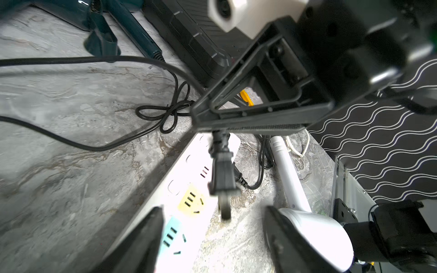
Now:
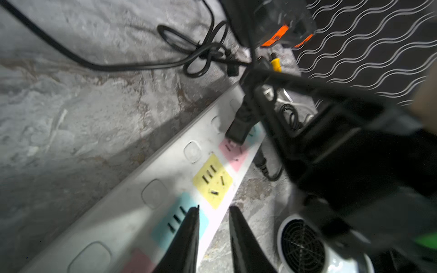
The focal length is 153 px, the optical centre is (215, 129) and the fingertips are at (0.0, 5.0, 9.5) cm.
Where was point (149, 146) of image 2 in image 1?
[145, 191]
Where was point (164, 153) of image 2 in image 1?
[154, 193]
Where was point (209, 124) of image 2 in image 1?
[185, 162]
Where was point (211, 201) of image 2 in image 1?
[194, 218]
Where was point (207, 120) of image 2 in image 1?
[183, 159]
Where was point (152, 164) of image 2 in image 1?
[147, 203]
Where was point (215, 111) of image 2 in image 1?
[189, 150]
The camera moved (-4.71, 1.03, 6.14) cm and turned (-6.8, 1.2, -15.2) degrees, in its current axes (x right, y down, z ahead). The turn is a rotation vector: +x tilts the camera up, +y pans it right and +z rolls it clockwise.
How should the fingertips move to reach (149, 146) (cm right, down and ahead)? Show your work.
Match in image 1: (145, 191)
Lens distortion: small, but non-square pixels can throw off triangulation
Estimated depth ≈ 13.8 cm
Right of the camera = (x - centre x) × depth / focal length = (149 - 215) × 13.8 / 153 = -6.0 cm
Down from the camera = (y - centre y) × depth / focal length = (146 - 129) × 13.8 / 153 = 1.5 cm
Offset = (right, down, depth) - fingertips = (-6.0, 1.5, 13.8) - (0.0, 5.0, 9.5) = (-6.0, -3.5, 4.3) cm
Between the fingers? no
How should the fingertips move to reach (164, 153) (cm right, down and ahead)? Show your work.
Match in image 1: (154, 193)
Lens distortion: small
Corrected for the turn = (154, 193) rotated by (6.8, -1.2, 15.2) degrees = (141, 155)
Shift in x = 141 - 164 = -23 px
Pixels from centre = 141 - 215 = -74 px
Depth = (focal length × move right - pixels from centre × move ahead) / shift = (153 × (-4.71) - (-74) × 6.14) / (-23) = (-720.63 - (-454.36)) / (-23) = -266.27 / (-23) = 11.6 cm
Right of the camera = (x - centre x) × depth / focal length = (164 - 215) × 11.6 / 153 = -3.9 cm
Down from the camera = (y - centre y) × depth / focal length = (153 - 129) × 11.6 / 153 = 1.8 cm
Offset = (right, down, depth) - fingertips = (-3.9, 1.8, 11.6) - (0.0, 5.0, 9.5) = (-3.9, -3.2, 2.1) cm
Between the fingers? no
